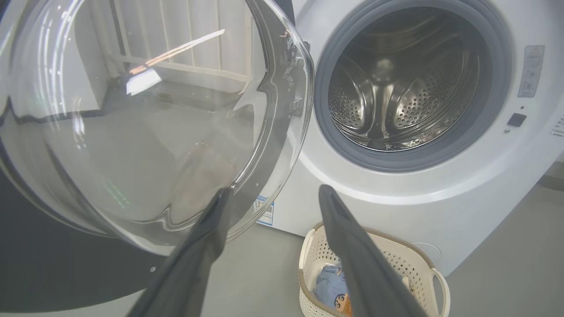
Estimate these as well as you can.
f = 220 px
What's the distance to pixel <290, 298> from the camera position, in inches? about 19.9 in
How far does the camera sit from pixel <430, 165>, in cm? about 43.7 cm
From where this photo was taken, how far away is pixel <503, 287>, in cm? about 56.4 cm
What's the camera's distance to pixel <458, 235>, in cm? about 48.3 cm
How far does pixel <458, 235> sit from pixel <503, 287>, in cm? about 29.5 cm
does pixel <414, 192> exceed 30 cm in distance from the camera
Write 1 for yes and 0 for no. 1
